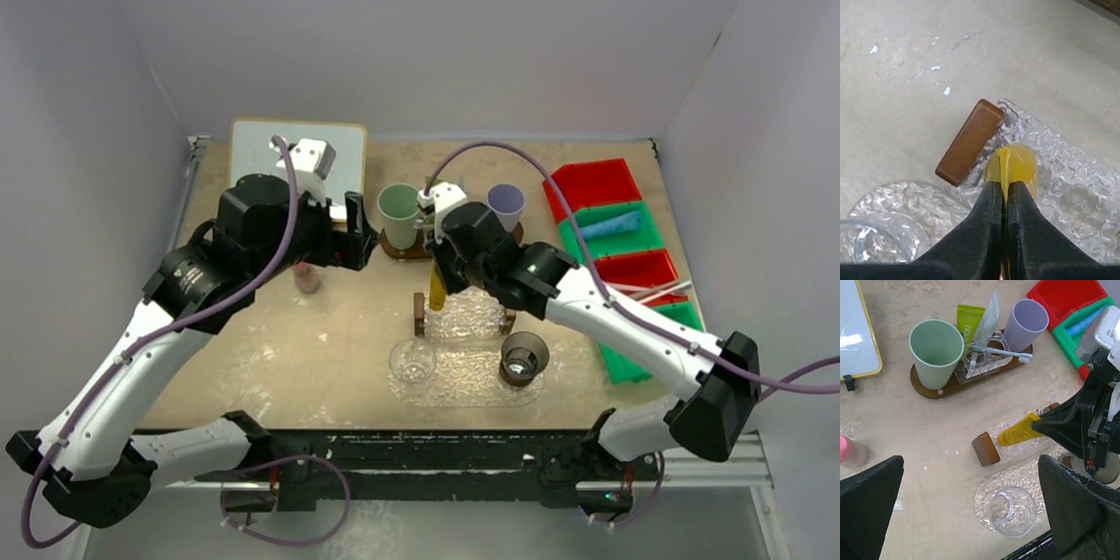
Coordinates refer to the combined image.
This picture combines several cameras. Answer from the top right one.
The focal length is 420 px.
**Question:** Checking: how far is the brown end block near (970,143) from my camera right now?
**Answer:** roughly 274 millimetres

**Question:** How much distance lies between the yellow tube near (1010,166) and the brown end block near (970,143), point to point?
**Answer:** roughly 139 millimetres

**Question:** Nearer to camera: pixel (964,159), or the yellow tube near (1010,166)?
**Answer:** the yellow tube near (1010,166)

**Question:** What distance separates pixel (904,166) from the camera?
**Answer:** roughly 359 millimetres

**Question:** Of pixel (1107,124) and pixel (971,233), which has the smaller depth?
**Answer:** pixel (971,233)

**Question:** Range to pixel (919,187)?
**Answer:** roughly 357 millimetres

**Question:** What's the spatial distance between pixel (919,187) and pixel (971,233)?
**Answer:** roughly 267 millimetres

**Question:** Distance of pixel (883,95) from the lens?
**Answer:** roughly 360 millimetres

